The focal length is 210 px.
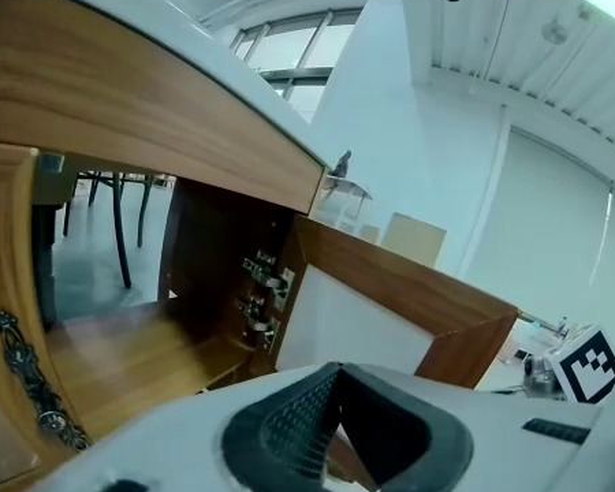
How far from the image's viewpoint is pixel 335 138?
2.426 m

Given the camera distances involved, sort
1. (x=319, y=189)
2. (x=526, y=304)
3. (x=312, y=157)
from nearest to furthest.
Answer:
(x=312, y=157), (x=319, y=189), (x=526, y=304)

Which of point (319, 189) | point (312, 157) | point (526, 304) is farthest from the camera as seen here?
point (526, 304)

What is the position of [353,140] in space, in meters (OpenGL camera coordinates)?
(0.520, 1.285, -2.320)

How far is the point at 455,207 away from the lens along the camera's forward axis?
1.817 metres

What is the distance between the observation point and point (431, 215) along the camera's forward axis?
193.8 centimetres

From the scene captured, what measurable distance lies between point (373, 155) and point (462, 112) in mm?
1158

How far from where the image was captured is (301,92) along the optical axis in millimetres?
3000

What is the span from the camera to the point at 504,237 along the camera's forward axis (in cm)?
168.7

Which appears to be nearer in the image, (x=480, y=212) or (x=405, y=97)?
(x=480, y=212)

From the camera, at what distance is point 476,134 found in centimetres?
167.7

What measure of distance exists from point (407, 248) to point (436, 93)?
6.180 feet

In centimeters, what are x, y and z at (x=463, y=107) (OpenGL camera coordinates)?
(169.0, 162.7, -171.3)

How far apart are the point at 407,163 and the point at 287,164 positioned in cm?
228.4

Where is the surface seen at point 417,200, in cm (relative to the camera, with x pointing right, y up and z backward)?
(116.0, 51.0, -200.2)

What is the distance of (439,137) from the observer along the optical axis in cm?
187.0

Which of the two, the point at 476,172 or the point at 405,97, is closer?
the point at 476,172

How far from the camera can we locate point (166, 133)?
11.4 centimetres

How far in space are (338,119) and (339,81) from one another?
622mm

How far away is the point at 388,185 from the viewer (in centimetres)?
214.3

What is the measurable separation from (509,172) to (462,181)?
0.665m

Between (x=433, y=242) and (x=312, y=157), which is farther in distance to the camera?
(x=433, y=242)

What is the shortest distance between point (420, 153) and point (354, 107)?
102.7 centimetres
